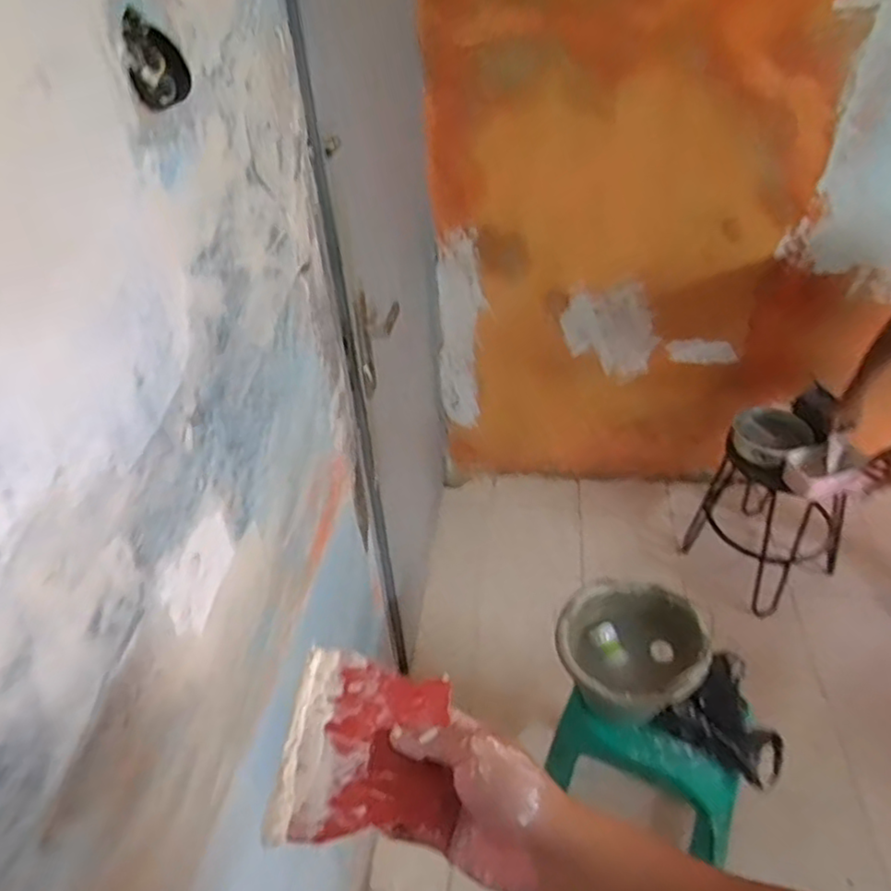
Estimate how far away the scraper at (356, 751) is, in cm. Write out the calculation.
Edge pixels: (321, 647), (321, 844)
Actual span: about 13.3 cm
Span in the image = 844 - 647 = 197 px
Focal length: about 680 px
Distance = focal length * actual span / span in the image = 680 * 13.3 / 197 = 45.9 cm
